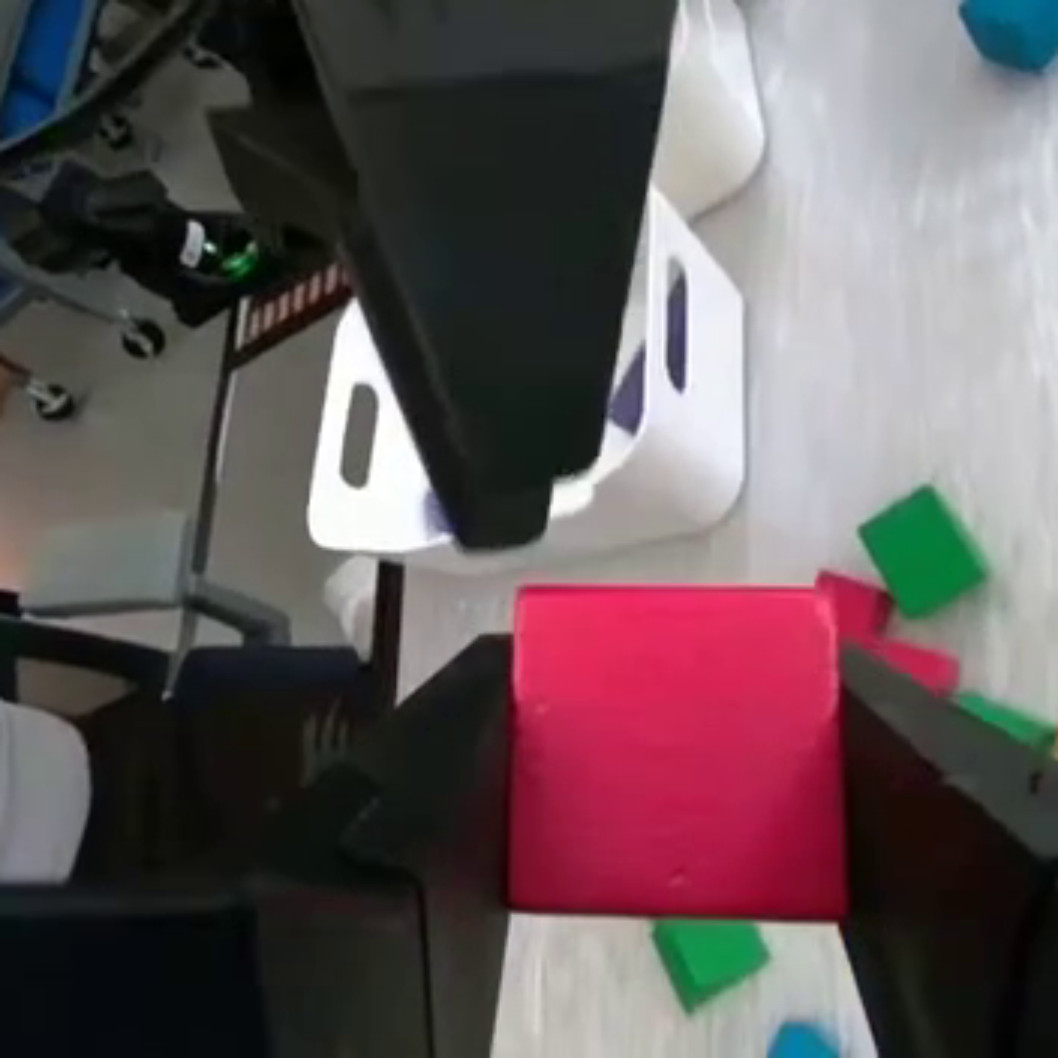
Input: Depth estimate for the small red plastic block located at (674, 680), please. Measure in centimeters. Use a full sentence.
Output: The small red plastic block located at (674, 680) has a depth from the camera of 9.1 cm.
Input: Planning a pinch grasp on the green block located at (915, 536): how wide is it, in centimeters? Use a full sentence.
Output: To fit around the green block located at (915, 536), the fingers should spread 3.0 cm.
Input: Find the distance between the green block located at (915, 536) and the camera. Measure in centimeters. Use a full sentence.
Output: The z-distance from the camera to the green block located at (915, 536) is 33.1 cm.
